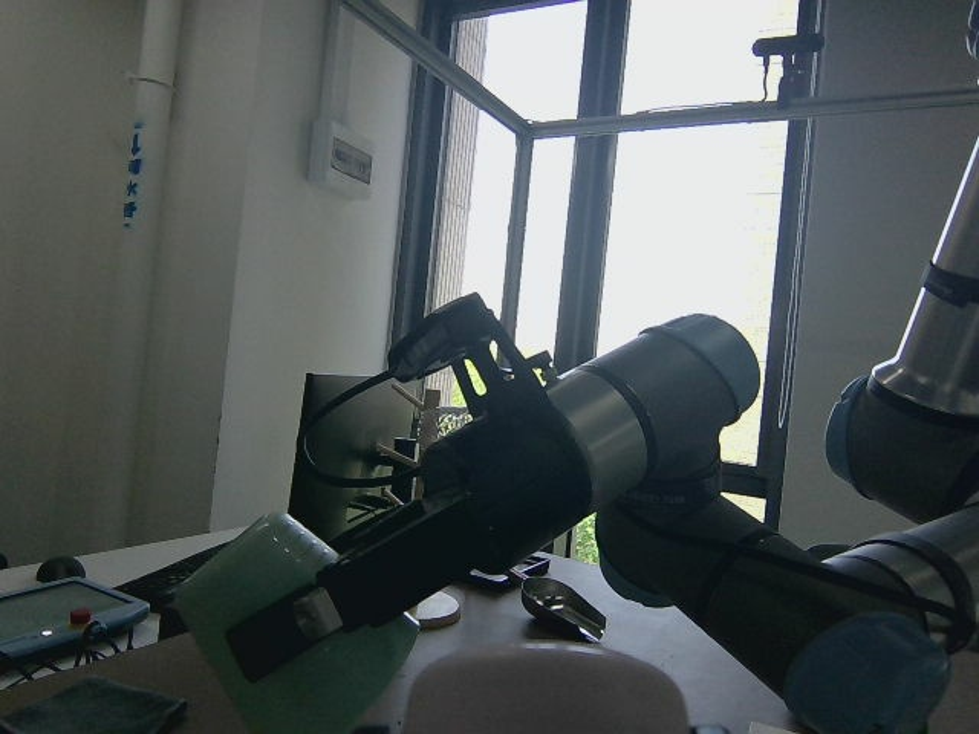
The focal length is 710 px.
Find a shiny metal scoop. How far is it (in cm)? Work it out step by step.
Position in the image: (548, 600)
Edges: (523, 583), (601, 634)
Size in the image = sqrt((601 - 523)^2 + (634 - 583)^2) = 93 px
Real size: about 14.8 cm
Distance from the camera = focal length * real size / size in the image = 710 * 14.8 / 93 = 113.0 cm
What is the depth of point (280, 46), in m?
2.52
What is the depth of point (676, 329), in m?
0.41
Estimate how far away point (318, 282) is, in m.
2.80
